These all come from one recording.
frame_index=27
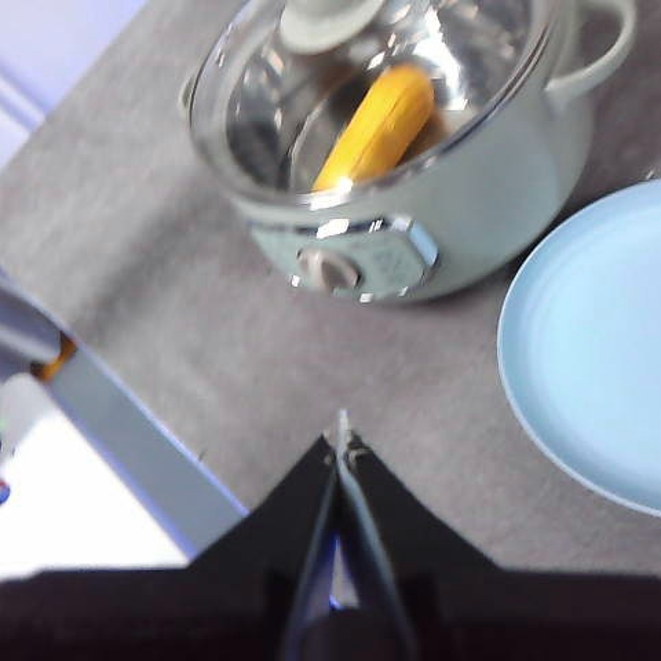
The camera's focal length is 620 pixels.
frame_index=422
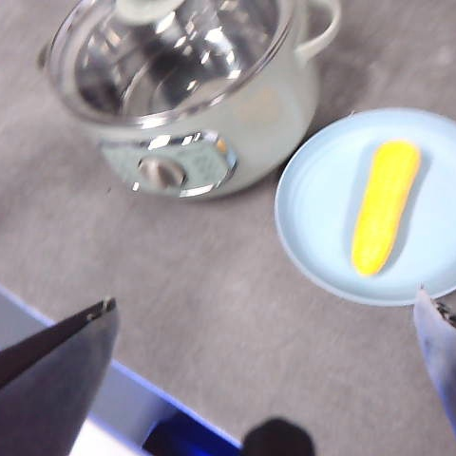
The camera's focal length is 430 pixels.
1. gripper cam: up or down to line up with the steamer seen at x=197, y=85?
Up
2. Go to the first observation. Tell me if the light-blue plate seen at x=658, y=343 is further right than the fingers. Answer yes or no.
Yes
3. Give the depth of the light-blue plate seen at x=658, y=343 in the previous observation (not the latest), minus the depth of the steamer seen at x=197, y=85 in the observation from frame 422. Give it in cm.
-14.2cm
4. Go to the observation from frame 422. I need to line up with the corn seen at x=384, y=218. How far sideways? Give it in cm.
Right 9.7cm
